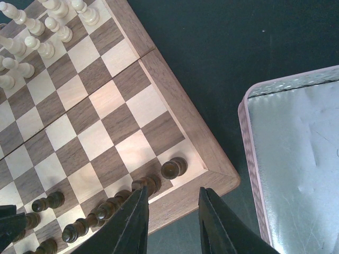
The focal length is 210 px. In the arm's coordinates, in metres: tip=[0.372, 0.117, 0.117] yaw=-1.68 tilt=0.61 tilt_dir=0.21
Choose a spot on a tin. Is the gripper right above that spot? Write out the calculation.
Tin: at (296, 159)
Going straight down, the gripper lands at: (194, 178)
Offset right in the picture ≈ 0.087 m
Offset up in the picture ≈ 0.016 m
Picture right, in the arm's axes = (cos(yaw), sin(yaw)) = (cos(-1.68), sin(-1.68)) = (-0.109, -0.994)
Picture up, in the arm's axes = (-sin(yaw), cos(yaw)) = (0.994, -0.109)
Move = offset right · picture right + offset up · picture up = 0.087 · (-0.109, -0.994) + 0.016 · (0.994, -0.109) = (0.006, -0.088) m
Target = tip + move = (0.372, 0.117) + (0.006, -0.088) = (0.378, 0.029) m
Length of the move = √(0.006² + (-0.088)²) = 0.088 m
Lined up (within 0.02 m)? 0.088 ≥ 0.02, so no
